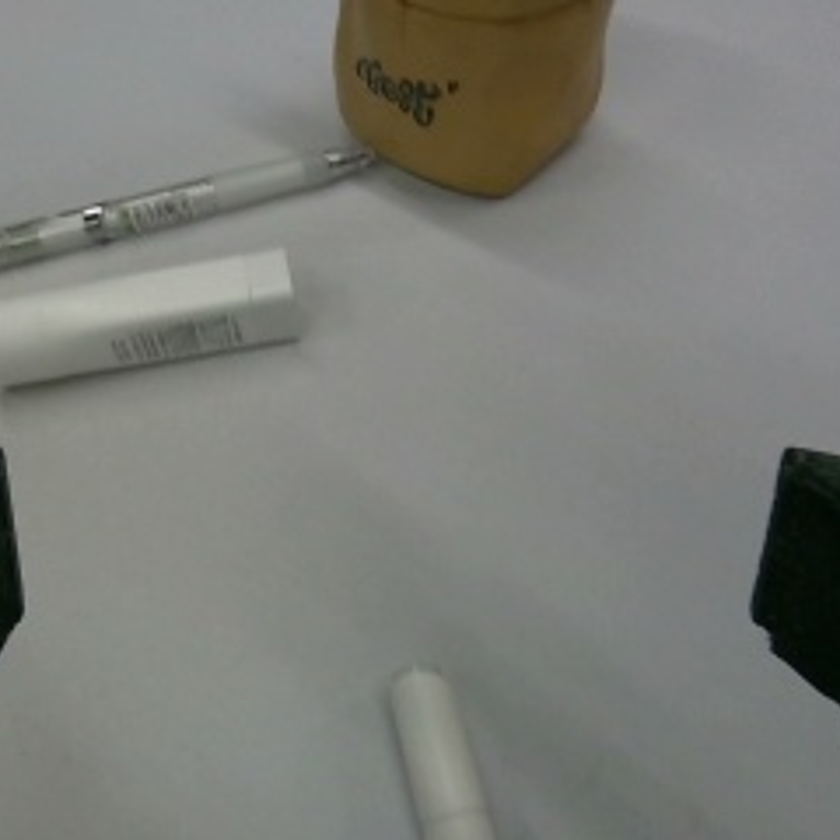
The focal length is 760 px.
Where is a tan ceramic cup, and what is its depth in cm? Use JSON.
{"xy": [467, 75], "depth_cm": 20.9}
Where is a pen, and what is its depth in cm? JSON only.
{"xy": [19, 243], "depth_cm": 24.6}
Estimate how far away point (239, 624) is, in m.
0.170
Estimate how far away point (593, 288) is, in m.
0.216
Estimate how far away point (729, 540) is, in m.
0.169
